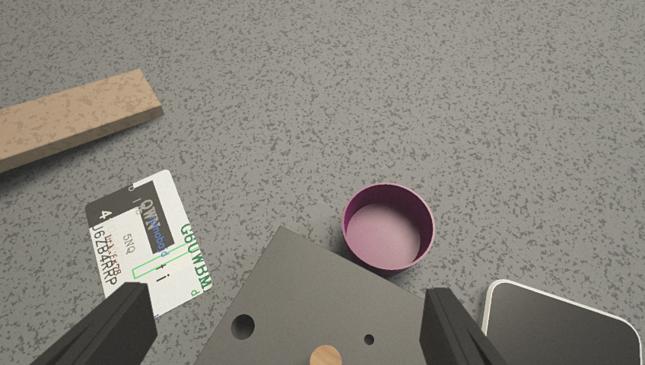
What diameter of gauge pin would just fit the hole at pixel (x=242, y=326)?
11 millimeters
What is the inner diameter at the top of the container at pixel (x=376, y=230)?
45 millimeters
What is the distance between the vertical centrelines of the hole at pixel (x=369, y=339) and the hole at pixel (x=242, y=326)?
57 millimeters
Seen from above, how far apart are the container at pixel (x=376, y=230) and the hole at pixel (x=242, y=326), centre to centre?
85 millimeters
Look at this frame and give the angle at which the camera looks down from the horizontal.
62 deg
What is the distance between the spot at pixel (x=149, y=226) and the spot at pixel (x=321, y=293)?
115 millimeters
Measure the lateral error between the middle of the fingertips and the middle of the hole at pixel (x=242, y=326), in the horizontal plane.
29 millimeters
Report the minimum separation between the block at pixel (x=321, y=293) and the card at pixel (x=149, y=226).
22 millimeters
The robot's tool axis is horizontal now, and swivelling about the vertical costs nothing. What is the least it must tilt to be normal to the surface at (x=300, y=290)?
90 deg
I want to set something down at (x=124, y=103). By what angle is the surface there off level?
9 deg
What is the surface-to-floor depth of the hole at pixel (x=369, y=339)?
6 millimeters
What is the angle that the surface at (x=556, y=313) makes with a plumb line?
90 deg
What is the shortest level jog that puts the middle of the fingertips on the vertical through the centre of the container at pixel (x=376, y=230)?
65 millimeters
